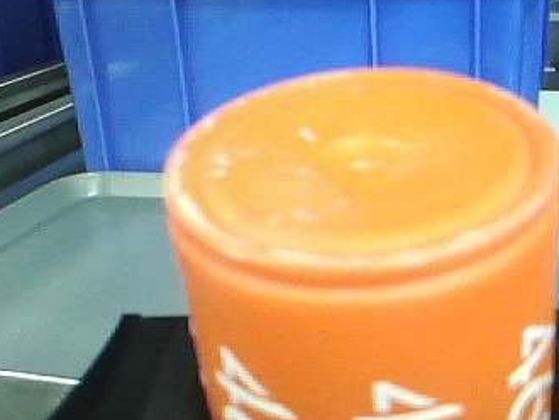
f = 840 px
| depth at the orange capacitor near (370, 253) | 7.7 centimeters |
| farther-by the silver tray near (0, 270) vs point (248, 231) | 44.6 centimeters |
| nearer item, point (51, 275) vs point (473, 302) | Point (473, 302) |
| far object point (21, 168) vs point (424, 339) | Point (21, 168) |
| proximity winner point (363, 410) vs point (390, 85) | Point (363, 410) |
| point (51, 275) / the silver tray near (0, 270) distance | 3.5 centimeters |
